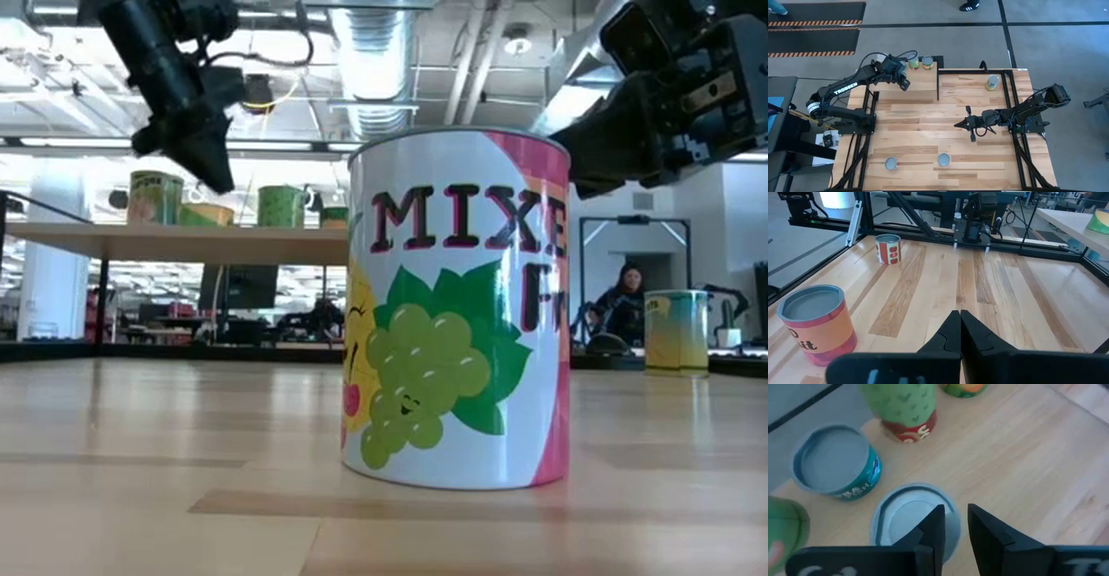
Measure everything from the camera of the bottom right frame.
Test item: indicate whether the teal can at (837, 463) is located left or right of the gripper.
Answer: left
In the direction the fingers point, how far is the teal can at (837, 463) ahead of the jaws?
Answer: 4.4 centimetres
